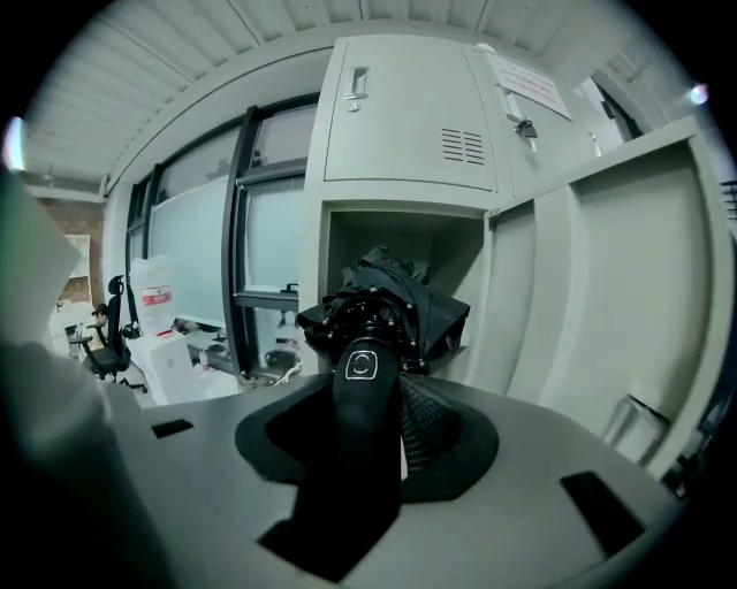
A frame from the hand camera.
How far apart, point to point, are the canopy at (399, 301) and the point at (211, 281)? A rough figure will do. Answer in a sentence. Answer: As the crow flies, the canopy at (399, 301) to the point at (211, 281) is 1645 mm.
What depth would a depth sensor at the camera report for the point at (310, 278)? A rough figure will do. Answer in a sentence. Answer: Seen from the camera, the point at (310, 278) lies at a depth of 246 mm.
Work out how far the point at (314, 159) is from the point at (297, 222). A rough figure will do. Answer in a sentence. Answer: In the real scene, the point at (314, 159) and the point at (297, 222) are separated by 882 mm, point to point.
